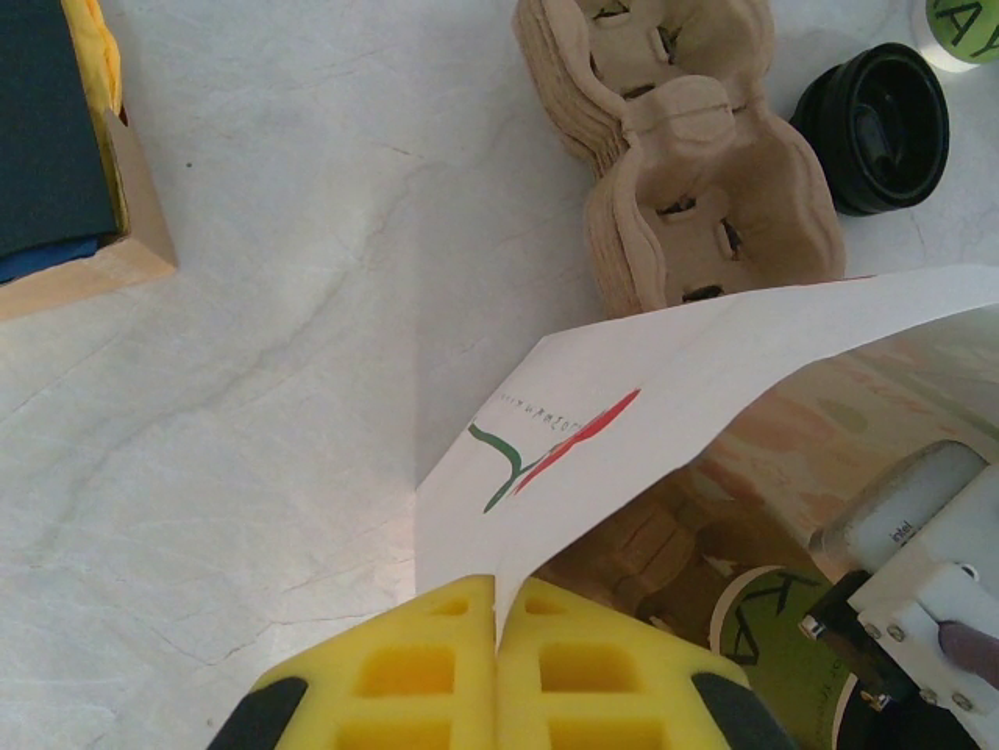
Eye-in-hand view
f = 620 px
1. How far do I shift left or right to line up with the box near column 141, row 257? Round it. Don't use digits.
left: sixteen centimetres
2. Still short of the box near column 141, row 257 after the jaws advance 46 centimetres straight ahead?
no
